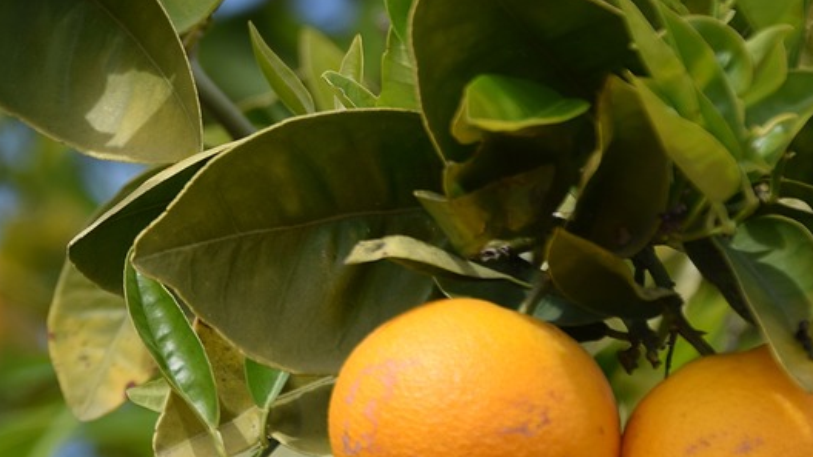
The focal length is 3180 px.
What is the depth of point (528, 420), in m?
0.723
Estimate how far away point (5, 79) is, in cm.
81.0
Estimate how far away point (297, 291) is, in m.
0.768
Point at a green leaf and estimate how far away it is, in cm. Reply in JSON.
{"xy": [301, 230], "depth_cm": 76.6}
